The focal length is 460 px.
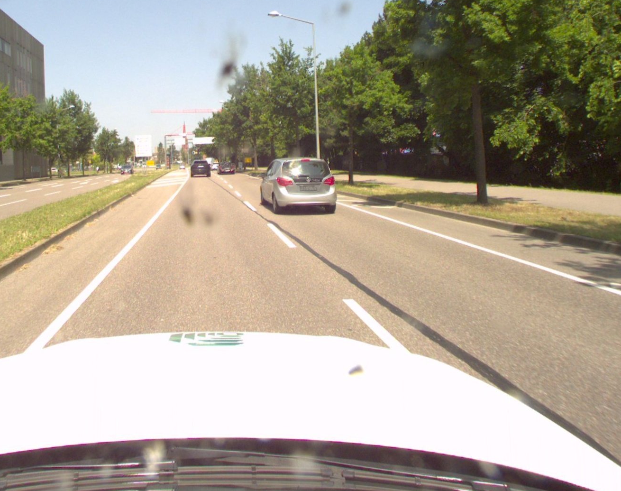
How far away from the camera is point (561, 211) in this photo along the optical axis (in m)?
12.6

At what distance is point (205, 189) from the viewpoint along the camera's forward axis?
2423cm

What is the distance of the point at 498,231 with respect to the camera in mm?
10379

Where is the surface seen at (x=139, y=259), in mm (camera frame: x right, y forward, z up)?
(-2689, 6947, -251)

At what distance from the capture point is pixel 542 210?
12790mm

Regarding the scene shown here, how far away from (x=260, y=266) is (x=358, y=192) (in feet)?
41.8

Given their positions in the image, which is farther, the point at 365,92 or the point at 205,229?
the point at 365,92

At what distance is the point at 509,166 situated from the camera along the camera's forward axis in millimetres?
30339

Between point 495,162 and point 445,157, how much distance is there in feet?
38.2

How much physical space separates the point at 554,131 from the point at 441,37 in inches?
500

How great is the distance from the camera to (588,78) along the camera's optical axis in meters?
18.9

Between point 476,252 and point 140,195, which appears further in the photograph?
point 140,195

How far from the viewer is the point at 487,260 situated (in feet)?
24.8

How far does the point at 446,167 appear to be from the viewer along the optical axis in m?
36.7

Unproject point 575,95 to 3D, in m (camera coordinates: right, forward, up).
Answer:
(10.44, 21.11, 6.21)

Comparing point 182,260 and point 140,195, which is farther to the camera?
point 140,195

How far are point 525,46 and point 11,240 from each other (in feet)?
42.9

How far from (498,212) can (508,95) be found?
10.9 m

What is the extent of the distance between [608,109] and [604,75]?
196 centimetres

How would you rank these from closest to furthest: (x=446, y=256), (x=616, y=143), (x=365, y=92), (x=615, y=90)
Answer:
(x=446, y=256)
(x=615, y=90)
(x=616, y=143)
(x=365, y=92)

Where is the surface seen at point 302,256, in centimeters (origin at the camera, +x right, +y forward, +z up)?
(-19, 753, -15)

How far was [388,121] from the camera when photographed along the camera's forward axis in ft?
101

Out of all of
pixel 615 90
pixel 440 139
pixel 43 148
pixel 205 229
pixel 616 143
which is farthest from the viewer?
pixel 43 148
